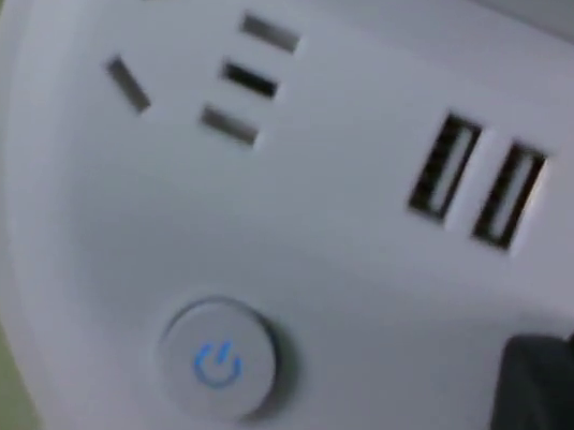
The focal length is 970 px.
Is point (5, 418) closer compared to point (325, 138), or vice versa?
point (325, 138)

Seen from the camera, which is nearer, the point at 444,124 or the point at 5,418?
the point at 444,124

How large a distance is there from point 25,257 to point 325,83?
4.6cm

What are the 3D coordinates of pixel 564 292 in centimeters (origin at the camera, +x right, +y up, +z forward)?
(3.4, -0.9, 12.2)

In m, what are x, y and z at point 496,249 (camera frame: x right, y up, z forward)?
(0.025, -0.004, 0.122)

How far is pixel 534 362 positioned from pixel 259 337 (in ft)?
0.110

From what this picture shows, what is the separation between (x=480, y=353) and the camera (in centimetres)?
12.4

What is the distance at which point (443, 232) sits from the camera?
12.2cm

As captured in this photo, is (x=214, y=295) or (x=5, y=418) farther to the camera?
(x=5, y=418)

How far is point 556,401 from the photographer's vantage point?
100mm

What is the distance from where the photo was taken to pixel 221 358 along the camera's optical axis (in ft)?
0.404

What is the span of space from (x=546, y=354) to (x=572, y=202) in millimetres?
21

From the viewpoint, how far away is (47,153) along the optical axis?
0.407ft

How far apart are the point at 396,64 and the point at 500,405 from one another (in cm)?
4.1

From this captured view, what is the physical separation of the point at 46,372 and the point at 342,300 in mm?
41

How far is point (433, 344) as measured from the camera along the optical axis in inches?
4.87

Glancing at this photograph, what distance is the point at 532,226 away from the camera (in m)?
0.121

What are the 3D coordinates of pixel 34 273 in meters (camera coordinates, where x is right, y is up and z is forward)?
(-0.033, -0.008, 0.127)

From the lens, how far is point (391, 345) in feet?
0.406

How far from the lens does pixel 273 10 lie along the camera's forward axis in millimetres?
119
